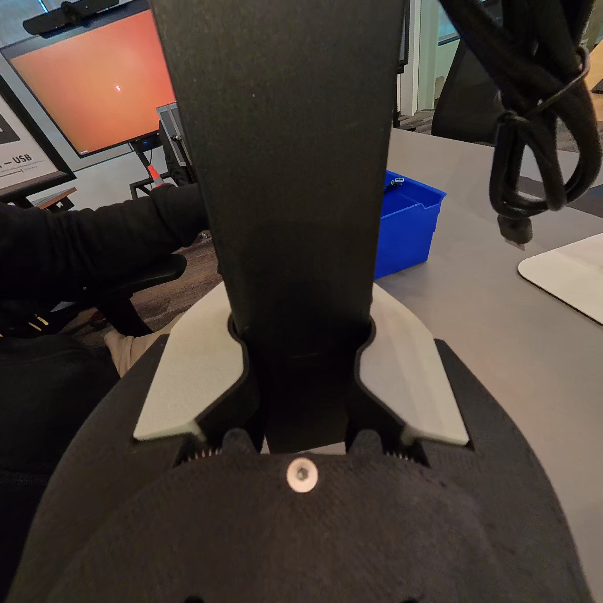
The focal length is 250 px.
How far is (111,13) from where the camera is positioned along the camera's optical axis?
239.7 cm

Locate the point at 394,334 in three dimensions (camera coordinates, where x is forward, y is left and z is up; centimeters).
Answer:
(9.0, -3.3, -1.2)

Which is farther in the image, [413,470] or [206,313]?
[206,313]

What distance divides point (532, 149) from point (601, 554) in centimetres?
23.4

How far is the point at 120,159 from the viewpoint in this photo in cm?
348.7

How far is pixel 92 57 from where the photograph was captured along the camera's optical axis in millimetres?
2538

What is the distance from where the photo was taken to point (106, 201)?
3.672m

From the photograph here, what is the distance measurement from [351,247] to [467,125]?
138.2 cm

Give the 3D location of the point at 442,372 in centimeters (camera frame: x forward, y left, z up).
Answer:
(7.6, -4.2, -2.1)

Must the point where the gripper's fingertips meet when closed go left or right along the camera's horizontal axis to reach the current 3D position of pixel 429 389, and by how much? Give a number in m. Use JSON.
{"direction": "right", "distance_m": 0.035}

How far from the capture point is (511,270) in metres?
0.330

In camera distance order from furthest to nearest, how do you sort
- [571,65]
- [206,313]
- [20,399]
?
[20,399] → [206,313] → [571,65]

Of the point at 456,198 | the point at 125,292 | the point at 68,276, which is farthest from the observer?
the point at 456,198

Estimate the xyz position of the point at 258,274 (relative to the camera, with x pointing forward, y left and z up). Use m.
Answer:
(0.073, 0.013, 0.008)

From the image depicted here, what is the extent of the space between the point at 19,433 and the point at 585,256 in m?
0.611

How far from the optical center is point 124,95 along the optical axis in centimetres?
274.3

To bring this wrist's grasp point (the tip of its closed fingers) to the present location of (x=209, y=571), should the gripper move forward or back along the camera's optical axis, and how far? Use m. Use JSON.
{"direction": "back", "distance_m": 0.105}

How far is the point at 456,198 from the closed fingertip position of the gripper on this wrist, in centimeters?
51.7

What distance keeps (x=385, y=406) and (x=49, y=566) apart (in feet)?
0.228

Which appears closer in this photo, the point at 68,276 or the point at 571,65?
the point at 571,65

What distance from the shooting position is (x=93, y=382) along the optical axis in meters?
0.287

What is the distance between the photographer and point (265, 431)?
0.108 metres

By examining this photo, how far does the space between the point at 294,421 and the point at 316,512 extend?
0.213 ft

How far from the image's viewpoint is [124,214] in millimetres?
398

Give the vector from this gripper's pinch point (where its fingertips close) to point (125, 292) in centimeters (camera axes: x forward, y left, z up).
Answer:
(29.5, 30.6, 0.6)

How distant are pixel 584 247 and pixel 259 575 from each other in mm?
476
